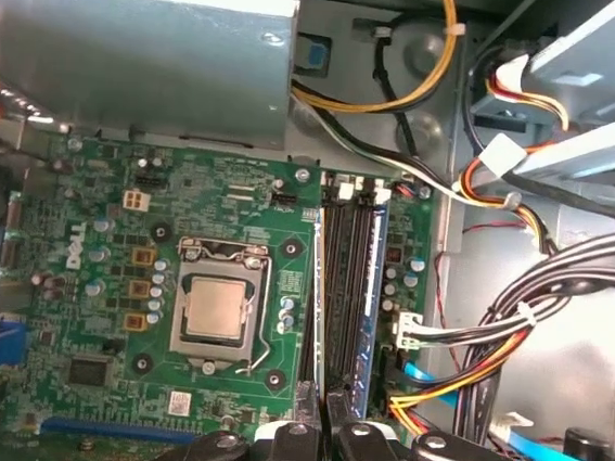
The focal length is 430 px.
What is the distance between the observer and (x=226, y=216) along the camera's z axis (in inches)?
9.70

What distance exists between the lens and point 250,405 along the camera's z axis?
242 mm

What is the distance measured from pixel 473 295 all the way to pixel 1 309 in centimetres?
26.6

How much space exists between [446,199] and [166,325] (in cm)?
18.2

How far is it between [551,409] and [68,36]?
32.8 cm

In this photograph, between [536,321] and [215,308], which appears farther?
[215,308]

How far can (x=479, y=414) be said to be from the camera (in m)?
0.197

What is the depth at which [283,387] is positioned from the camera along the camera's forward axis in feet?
0.801

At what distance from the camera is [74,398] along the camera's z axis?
0.234 meters

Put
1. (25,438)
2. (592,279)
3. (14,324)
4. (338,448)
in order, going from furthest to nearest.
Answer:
(14,324), (25,438), (592,279), (338,448)

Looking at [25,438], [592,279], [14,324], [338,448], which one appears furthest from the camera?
[14,324]

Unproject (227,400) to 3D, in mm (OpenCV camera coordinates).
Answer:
(-45, 96, 241)

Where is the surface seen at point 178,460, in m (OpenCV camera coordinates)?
(-0.027, 0.049, 0.089)

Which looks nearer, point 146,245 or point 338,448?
point 338,448

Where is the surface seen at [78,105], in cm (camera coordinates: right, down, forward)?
(-11.7, -6.4, 21.6)

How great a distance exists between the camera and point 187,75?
159 mm

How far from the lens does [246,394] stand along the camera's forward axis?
0.242 metres

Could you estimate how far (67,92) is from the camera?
195 millimetres

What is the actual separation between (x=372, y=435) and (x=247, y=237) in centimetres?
15.9

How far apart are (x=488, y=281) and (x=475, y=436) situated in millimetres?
106

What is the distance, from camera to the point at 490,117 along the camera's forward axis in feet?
0.874

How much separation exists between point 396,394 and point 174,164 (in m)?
0.176

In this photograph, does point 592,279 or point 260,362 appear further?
point 260,362
